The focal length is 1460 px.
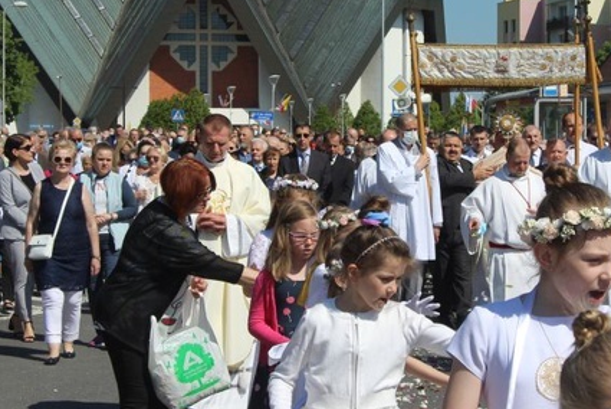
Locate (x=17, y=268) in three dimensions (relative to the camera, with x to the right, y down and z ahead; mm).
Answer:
(-2590, 574, 13323)

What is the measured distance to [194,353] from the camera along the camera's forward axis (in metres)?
7.02

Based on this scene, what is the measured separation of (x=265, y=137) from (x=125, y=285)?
1218cm

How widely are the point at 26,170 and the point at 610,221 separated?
1056 centimetres

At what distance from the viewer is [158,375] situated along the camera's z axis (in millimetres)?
6927

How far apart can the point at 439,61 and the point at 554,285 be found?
11066mm

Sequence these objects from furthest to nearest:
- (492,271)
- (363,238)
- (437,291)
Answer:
1. (437,291)
2. (492,271)
3. (363,238)

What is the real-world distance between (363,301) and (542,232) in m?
1.80

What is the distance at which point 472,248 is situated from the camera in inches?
451

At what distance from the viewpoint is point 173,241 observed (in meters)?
7.09

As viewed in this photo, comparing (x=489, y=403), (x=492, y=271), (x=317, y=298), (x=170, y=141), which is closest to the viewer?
(x=489, y=403)

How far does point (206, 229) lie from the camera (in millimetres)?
9027

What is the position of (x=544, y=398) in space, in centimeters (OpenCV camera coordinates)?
(60, 49, 366)

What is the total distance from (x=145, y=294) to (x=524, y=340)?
377 cm

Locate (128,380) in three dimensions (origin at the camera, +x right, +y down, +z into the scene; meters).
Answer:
(-0.86, 0.86, 7.18)

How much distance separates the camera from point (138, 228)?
717 centimetres

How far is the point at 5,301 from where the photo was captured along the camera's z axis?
636 inches

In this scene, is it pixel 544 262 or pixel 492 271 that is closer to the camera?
pixel 544 262

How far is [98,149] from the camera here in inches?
530

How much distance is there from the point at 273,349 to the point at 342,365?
836 millimetres

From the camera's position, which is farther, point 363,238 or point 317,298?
point 317,298

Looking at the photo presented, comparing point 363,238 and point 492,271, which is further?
point 492,271

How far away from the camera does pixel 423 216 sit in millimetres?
14395
